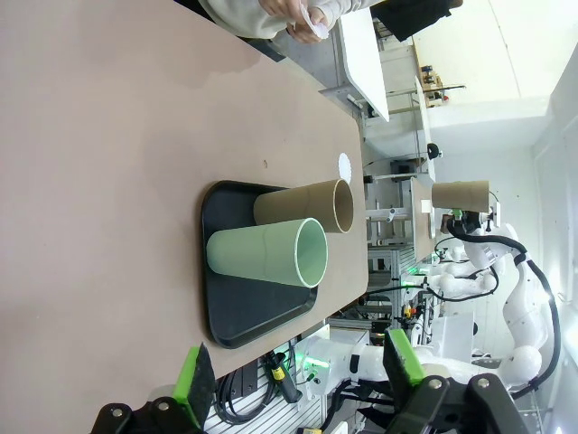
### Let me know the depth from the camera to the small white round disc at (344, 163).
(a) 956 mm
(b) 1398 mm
(a) 956 mm

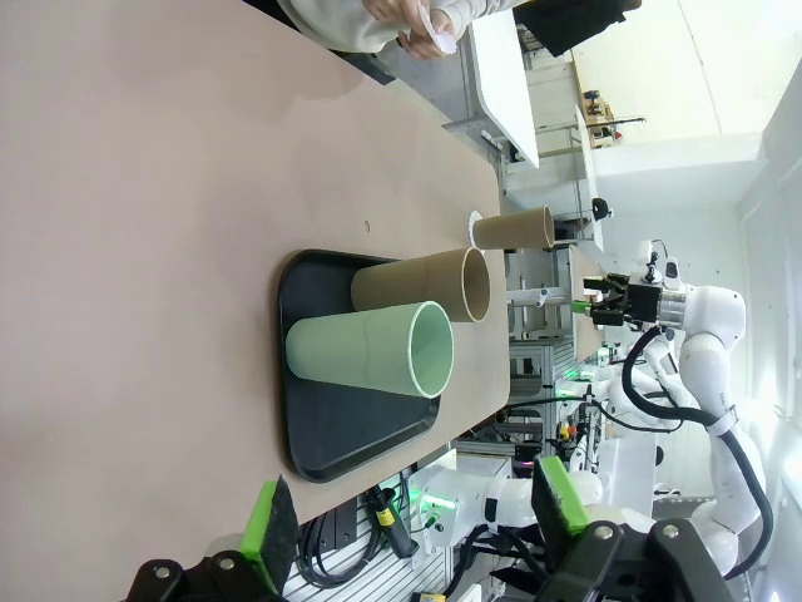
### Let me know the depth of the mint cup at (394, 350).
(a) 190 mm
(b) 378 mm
(b) 378 mm

